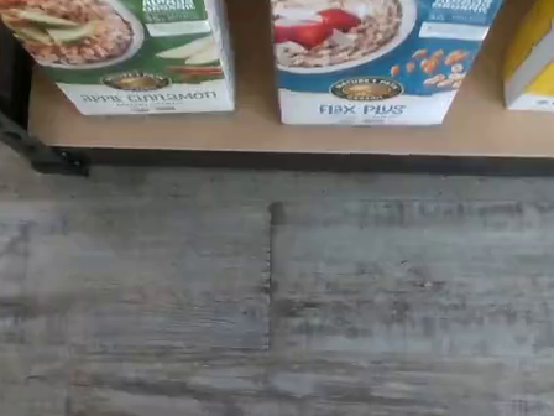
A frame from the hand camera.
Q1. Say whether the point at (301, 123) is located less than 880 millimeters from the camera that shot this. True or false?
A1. True.

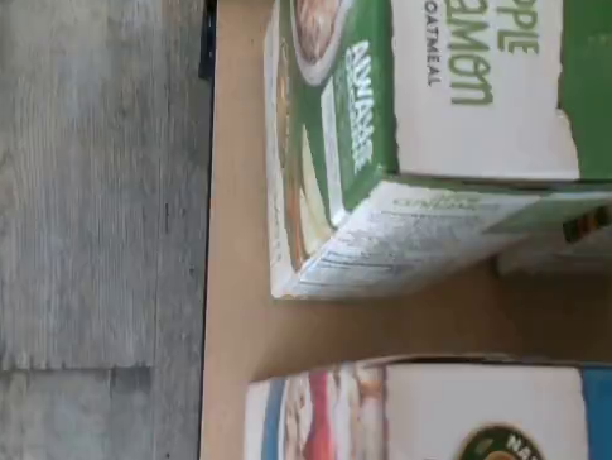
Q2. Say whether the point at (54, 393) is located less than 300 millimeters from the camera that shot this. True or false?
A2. False.

